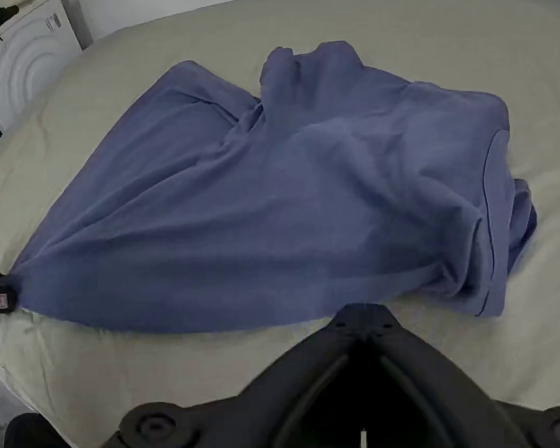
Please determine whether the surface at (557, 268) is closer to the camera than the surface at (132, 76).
yes
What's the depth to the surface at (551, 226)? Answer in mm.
170 millimetres
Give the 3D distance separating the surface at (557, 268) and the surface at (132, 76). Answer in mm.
764 millimetres
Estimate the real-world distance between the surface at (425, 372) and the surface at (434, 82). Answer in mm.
348 millimetres
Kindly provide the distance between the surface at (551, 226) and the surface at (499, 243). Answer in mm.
86 millimetres
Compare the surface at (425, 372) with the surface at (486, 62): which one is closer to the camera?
the surface at (425, 372)
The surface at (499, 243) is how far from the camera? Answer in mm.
146 millimetres
